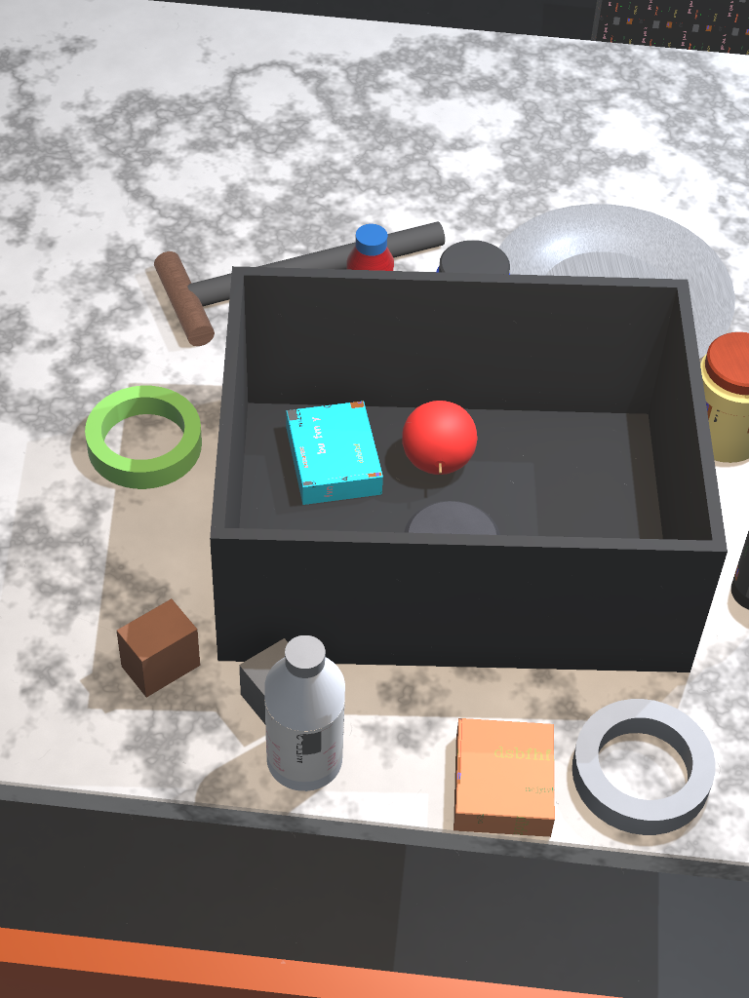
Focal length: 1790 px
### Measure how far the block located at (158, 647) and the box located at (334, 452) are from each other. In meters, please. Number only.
0.27

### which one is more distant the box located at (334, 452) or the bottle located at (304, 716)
box

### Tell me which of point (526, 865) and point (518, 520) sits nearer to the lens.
point (518, 520)

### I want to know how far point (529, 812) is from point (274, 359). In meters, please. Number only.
0.49

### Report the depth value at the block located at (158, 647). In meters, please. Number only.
1.45

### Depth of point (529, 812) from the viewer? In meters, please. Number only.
1.39

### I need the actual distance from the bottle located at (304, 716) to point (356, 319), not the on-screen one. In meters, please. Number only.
0.41

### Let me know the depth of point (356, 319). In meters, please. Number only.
1.60

